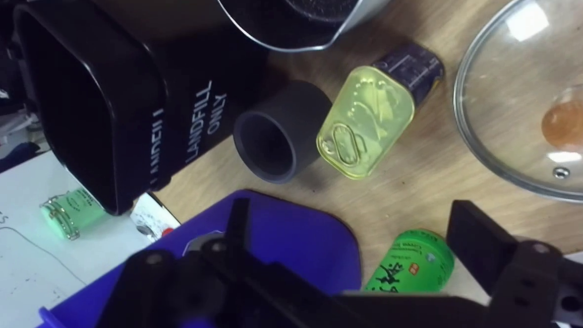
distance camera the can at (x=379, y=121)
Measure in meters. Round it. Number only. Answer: 0.27
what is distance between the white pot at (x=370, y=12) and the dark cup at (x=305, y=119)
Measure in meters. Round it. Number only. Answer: 0.12
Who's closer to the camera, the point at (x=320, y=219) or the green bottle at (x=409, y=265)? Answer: green bottle at (x=409, y=265)
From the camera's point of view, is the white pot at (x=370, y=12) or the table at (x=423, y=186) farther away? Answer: table
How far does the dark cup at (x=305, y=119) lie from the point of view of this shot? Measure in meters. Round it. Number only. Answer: 0.37
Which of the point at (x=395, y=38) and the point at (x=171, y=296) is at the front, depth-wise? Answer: point at (x=171, y=296)
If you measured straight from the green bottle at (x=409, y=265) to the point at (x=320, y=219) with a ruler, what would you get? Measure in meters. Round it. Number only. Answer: 0.14
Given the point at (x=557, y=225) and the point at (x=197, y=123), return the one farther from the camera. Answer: point at (x=197, y=123)
